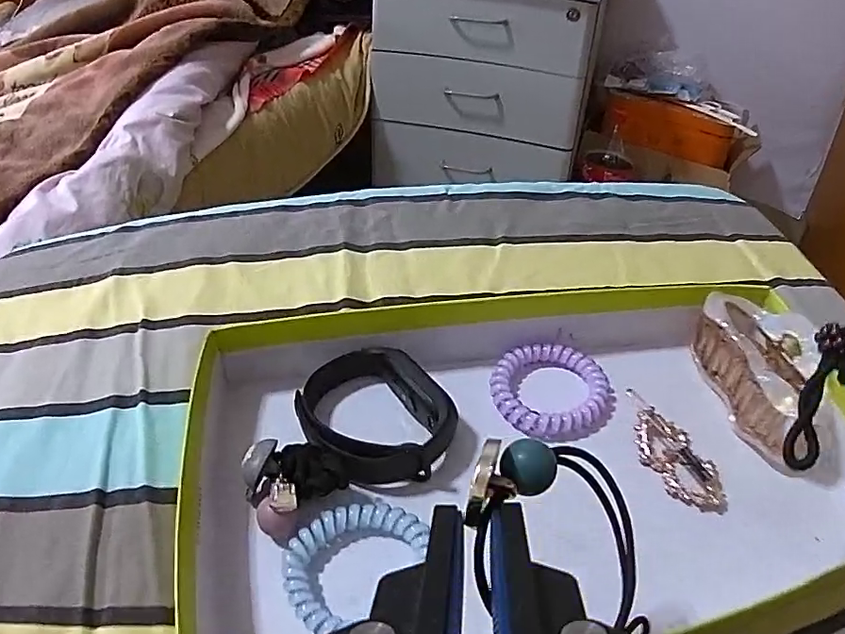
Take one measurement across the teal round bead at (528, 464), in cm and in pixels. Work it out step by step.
Physical size ≈ 1.3 cm
Endpoints: (509, 445), (550, 486)
Apparent size = √((550 − 509)² + (486 − 445)²) = 58 px
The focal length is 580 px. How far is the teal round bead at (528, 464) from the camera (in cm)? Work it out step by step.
Distance = focal length × physical size ÷ apparent size = 580 × 1.3 ÷ 58 = 13.0 cm
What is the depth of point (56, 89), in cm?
68.1
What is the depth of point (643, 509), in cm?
21.7
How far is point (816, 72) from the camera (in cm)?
108.9
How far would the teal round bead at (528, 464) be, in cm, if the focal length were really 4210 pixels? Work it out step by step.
Distance = focal length × physical size ÷ apparent size = 4210 × 1.3 ÷ 58 = 94.4 cm
